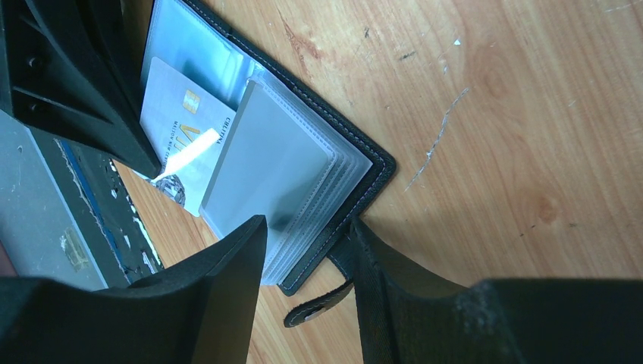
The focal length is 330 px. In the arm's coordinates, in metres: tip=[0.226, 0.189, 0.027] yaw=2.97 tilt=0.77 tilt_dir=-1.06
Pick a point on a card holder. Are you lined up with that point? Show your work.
Card holder: at (197, 43)
Spot straight below the gripper: (305, 222)
Gap right in the image ≈ -0.065 m
Gap up in the image ≈ 0.079 m
Image right, in the arm's axes = (cos(yaw), sin(yaw)) = (cos(2.97), sin(2.97)) = (-0.985, 0.171)
Image up, in the arm's axes = (-sin(yaw), cos(yaw)) = (-0.171, -0.985)
Move = gap right · image right + gap up · image up = -0.065 · (-0.985, 0.171) + 0.079 · (-0.171, -0.985) = (0.051, -0.089) m
Target = tip + move = (0.226, 0.189) + (0.051, -0.089) = (0.277, 0.100) m
Length of the move = √(0.051² + (-0.089)²) = 0.103 m
Lined up (within 0.02 m)? 0.103 ≥ 0.02, so no
